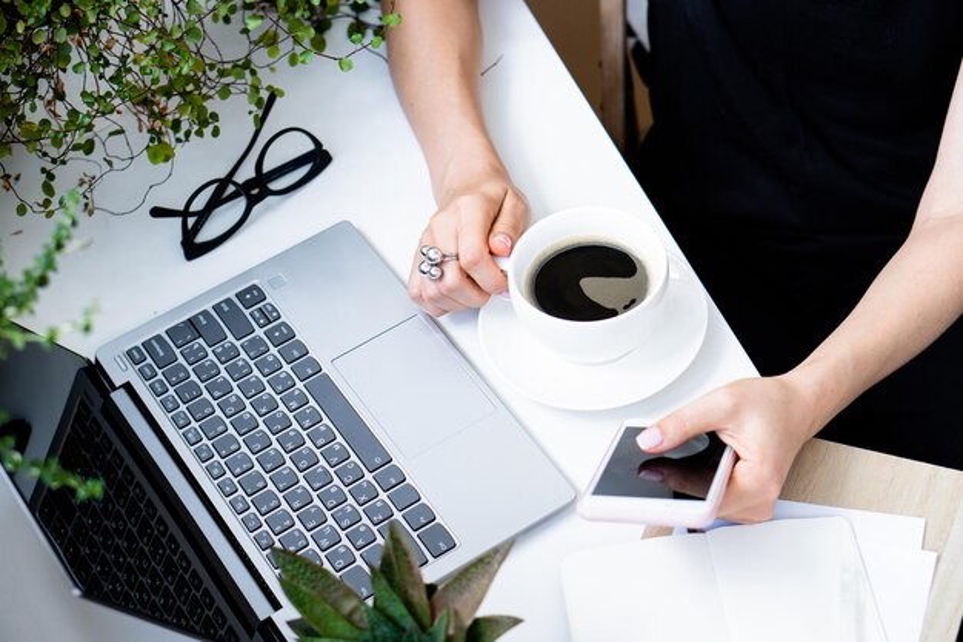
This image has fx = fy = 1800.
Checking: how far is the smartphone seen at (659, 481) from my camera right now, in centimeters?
113.4 centimeters
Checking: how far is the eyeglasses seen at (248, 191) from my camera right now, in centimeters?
138.4 centimeters
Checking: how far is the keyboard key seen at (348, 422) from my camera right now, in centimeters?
125.1 centimeters
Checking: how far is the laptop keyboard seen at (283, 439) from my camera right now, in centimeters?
125.4 centimeters
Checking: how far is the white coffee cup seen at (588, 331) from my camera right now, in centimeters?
119.6 centimeters
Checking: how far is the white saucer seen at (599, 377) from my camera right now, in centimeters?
123.8 centimeters
